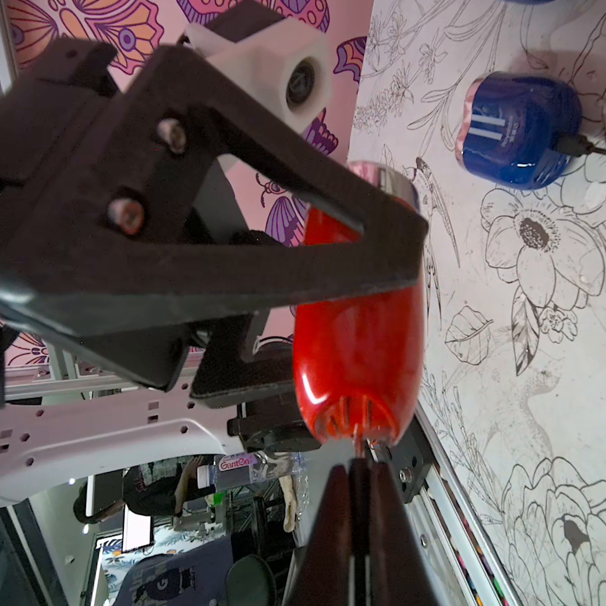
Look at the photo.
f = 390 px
<question>If we only count the gripper's forward direction, how far is the red electric shaver at pixel (358, 356) from the fingertips, in cm? Use a full sentence.</question>
<answer>The approach-axis offset between the TCP and the red electric shaver at pixel (358, 356) is 0.8 centimeters.</answer>
<question>Estimate the sideways and vertical offset of the red electric shaver at pixel (358, 356) from the gripper's line of sight. Report lengths in cm. Use a full sentence.</question>
<answer>Pointing the fingers straight at the red electric shaver at pixel (358, 356) calls for a shift of 0.1 centimeters left and 3.1 centimeters up.</answer>
